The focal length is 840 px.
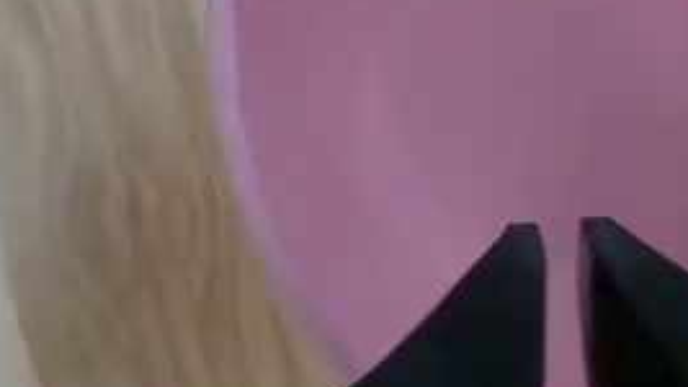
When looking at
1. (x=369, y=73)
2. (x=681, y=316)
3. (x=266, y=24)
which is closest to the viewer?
(x=681, y=316)

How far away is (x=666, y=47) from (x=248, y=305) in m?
0.110

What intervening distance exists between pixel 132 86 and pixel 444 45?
66mm

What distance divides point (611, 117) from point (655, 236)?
0.029 meters

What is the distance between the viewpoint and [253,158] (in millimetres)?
124

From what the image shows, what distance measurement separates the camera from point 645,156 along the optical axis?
18.3 cm

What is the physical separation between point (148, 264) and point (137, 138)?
0.026m

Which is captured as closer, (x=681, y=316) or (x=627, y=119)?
(x=681, y=316)

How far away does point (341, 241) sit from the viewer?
0.156m

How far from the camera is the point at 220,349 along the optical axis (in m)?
0.185

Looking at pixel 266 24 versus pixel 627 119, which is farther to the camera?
pixel 627 119

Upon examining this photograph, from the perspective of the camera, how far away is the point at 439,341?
7.2cm

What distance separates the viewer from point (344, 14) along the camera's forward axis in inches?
6.37

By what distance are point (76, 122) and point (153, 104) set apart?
15mm

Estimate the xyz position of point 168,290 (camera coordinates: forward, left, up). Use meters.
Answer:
(0.183, 0.035, -0.019)

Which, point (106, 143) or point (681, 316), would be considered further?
point (106, 143)

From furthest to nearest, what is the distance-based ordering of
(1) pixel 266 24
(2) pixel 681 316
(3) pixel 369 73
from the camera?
(3) pixel 369 73 → (1) pixel 266 24 → (2) pixel 681 316

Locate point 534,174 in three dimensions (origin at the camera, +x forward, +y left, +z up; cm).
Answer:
(18.7, -4.3, 0.4)

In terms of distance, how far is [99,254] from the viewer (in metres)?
0.181

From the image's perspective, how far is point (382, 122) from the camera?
0.571ft

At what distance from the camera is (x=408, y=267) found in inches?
6.76

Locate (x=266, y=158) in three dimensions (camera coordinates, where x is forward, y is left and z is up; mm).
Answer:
(130, 11, 6)

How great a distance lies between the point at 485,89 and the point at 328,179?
0.158 feet
